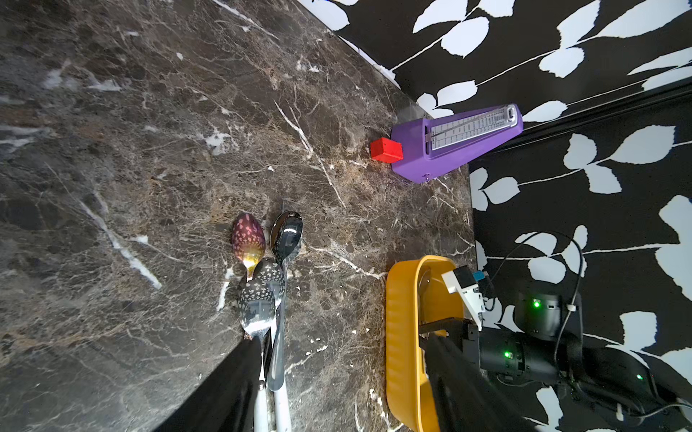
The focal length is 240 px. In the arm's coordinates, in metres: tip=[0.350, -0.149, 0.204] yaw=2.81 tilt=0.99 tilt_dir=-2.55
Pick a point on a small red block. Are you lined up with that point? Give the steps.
Small red block: at (385, 149)
Spot straight below the gripper: (204, 306)
Offset right in the picture ≈ 0.244 m
Offset up in the picture ≈ 0.226 m
Picture right, in the arm's axes = (cos(yaw), sin(yaw)) = (cos(2.81), sin(2.81)) = (-0.946, 0.326)
Picture up, in the arm's axes = (-sin(yaw), cos(yaw)) = (-0.326, -0.946)
Move = offset right · picture right + offset up · picture up = 0.244 · (-0.946, 0.326) + 0.226 · (-0.326, -0.946) = (-0.304, -0.134) m
New position = tip + move = (0.350, -0.149) + (-0.304, -0.134) = (0.046, -0.283) m
Distance to move = √((-0.304)² + (-0.134)²) = 0.332 m
Lined up (within 0.02 m)? 0.332 ≥ 0.02, so no
